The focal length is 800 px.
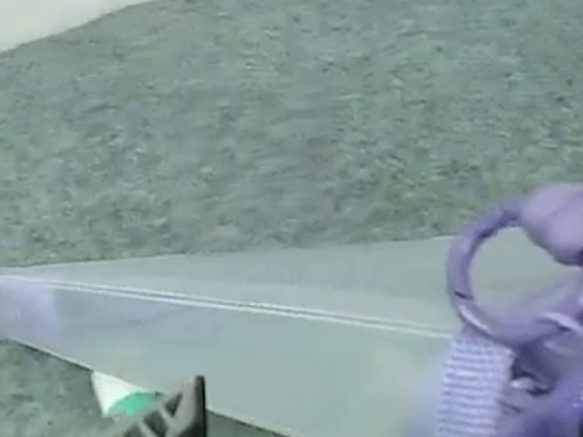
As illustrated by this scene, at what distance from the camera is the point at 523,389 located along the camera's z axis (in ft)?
0.420

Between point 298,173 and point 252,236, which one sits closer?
point 252,236

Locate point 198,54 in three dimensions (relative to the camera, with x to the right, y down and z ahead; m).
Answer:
(-0.056, -0.098, 0.488)

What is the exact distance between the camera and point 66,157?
0.403 meters

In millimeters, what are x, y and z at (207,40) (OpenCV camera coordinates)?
(-52, -109, 502)

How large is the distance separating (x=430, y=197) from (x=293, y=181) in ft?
0.217

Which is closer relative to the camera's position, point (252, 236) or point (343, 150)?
point (252, 236)

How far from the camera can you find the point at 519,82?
0.473 m

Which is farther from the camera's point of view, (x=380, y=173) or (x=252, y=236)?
(x=380, y=173)

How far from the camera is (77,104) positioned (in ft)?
1.451

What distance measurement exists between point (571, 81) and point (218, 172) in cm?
21.9

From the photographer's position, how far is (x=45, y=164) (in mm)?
398

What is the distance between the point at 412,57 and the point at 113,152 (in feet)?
0.633

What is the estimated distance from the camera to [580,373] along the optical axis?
13.0 cm

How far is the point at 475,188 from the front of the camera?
0.394 metres

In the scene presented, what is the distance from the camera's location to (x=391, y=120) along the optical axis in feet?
1.440

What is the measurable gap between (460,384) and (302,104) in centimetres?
33.5

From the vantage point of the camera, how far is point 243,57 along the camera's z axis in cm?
48.6

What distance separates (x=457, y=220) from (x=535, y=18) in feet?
0.720

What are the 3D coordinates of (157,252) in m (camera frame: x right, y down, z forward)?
(-0.058, 0.015, 0.349)

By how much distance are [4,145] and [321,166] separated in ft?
0.530
